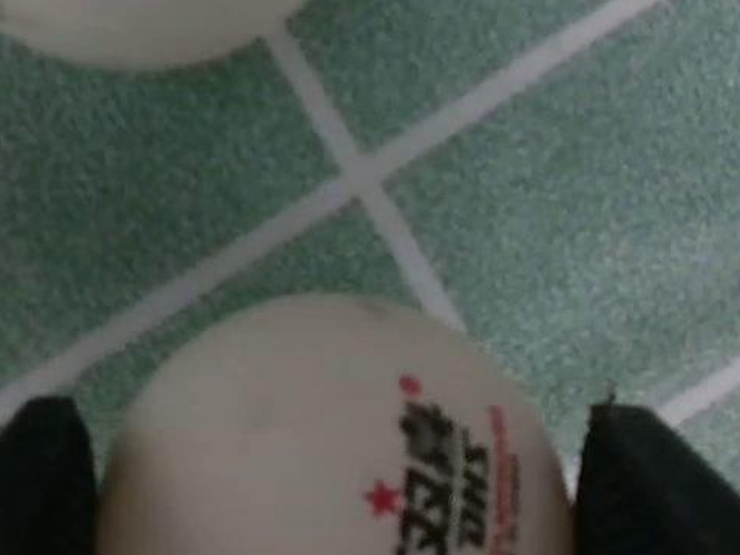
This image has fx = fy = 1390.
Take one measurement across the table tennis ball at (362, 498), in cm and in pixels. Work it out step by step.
True size ≈ 3.8 cm
Edges: (102, 498), (567, 498)
Size in the image = 567 - 102 = 465 px
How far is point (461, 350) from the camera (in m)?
0.120
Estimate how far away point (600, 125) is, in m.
0.143
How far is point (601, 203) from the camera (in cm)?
14.4
